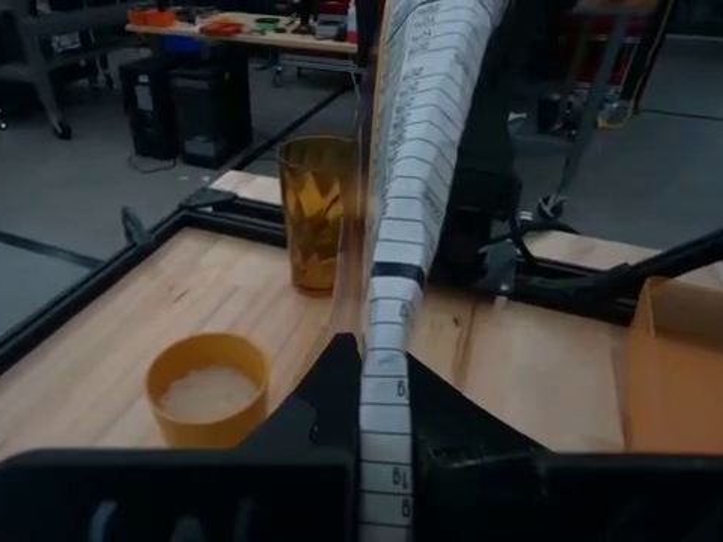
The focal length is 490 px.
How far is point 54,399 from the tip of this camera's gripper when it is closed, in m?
0.405

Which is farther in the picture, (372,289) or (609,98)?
(609,98)

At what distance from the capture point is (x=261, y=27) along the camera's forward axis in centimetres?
265.8

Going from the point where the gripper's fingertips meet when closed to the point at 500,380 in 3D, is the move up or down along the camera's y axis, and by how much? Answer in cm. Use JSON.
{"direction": "down", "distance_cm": 8.1}

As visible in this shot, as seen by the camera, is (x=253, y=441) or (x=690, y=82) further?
(x=690, y=82)

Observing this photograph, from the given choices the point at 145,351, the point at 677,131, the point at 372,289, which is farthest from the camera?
the point at 677,131

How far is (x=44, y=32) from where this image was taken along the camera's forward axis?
274.4cm

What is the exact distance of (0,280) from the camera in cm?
176.7

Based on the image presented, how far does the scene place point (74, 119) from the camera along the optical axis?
3.161 metres

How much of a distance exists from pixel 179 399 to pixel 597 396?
0.362 m

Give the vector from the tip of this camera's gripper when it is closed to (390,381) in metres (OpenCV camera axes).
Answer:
(0.003, -0.002, -0.031)

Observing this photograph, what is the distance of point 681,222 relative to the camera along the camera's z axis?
254.4 centimetres

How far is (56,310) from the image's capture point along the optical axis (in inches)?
18.47

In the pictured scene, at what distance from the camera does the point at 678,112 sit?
4.039m

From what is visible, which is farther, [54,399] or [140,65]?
[140,65]

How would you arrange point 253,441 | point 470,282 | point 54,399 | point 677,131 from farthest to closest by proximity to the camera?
point 677,131, point 470,282, point 54,399, point 253,441

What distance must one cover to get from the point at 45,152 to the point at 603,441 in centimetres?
321.2

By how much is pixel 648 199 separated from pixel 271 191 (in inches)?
103.33

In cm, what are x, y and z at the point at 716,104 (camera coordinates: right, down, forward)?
(279.2, -131.5, 406.8)

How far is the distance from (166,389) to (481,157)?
0.355 metres

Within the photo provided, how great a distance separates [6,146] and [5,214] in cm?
91.4

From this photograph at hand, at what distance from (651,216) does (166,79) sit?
2.624 metres

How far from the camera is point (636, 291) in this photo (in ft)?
1.703

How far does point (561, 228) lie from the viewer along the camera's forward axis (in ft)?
2.323

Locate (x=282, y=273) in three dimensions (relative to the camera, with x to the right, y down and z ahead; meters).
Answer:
(-0.095, 0.003, 0.578)

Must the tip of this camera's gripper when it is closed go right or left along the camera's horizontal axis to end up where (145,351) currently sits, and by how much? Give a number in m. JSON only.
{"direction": "left", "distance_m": 0.211}

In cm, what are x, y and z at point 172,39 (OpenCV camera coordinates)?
(-107.7, -131.7, 269.2)
